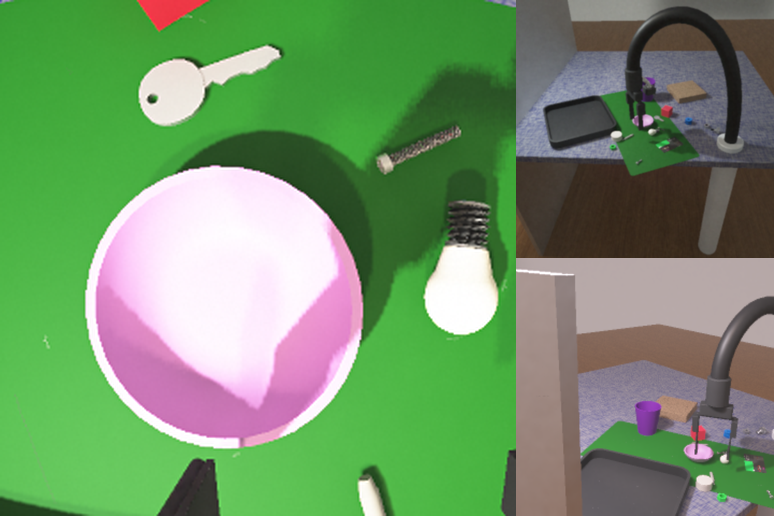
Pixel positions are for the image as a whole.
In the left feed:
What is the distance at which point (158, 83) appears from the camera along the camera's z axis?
0.498 ft

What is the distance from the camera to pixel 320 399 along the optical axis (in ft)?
0.41

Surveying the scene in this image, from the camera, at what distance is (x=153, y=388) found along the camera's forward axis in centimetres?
14.1

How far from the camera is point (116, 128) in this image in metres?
0.16

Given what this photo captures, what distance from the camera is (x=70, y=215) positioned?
159 millimetres

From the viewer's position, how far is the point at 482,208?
0.13 m

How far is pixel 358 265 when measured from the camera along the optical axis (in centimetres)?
14.8

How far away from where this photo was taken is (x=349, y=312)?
12.7 centimetres

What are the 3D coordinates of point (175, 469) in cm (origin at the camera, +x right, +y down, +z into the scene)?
(-3.2, 7.5, 15.6)

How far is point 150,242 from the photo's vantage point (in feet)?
0.47
